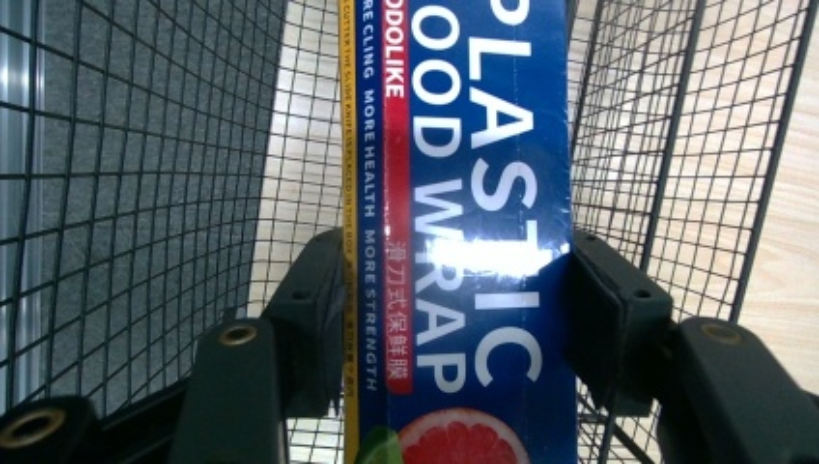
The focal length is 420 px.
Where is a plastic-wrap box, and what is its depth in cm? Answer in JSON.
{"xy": [458, 377], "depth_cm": 8.3}
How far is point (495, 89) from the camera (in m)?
0.086
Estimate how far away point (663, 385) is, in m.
0.072
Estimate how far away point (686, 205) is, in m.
0.320
